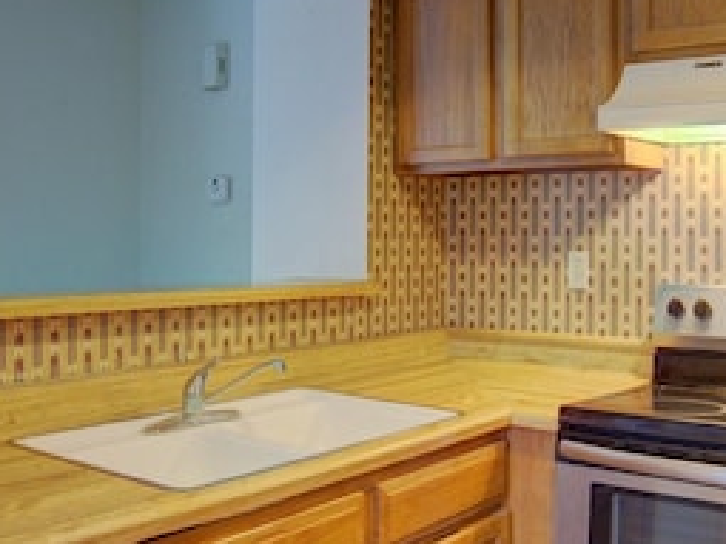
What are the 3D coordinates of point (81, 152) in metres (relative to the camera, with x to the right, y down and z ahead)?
(-1.21, -0.53, 3.89)

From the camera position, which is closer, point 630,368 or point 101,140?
point 630,368

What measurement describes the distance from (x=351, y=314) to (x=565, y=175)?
0.75 m

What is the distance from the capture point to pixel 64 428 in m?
1.82

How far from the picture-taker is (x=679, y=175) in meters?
2.33

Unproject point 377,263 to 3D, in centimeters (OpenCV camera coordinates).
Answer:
(5, -3, 261)

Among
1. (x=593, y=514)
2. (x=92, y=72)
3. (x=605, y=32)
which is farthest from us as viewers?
(x=92, y=72)

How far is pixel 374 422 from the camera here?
76.2 inches

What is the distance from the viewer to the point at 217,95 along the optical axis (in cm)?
380

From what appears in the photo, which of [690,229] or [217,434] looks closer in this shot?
[217,434]

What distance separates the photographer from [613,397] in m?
2.04

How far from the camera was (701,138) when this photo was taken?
7.29 ft

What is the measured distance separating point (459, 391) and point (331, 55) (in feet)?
3.62

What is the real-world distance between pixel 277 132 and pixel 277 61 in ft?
0.75

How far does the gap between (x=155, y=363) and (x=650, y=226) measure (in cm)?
136

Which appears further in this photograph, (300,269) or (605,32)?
(300,269)

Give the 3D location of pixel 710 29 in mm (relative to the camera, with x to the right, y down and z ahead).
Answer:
(831, -578, 2008)

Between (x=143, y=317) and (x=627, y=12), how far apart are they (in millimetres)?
1398

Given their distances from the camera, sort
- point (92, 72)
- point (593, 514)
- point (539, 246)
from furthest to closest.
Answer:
point (92, 72) > point (539, 246) > point (593, 514)

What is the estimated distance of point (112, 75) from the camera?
3.98 m

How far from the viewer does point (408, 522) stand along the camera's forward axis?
1.72 metres

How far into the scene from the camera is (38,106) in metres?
3.75

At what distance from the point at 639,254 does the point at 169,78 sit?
2407 millimetres
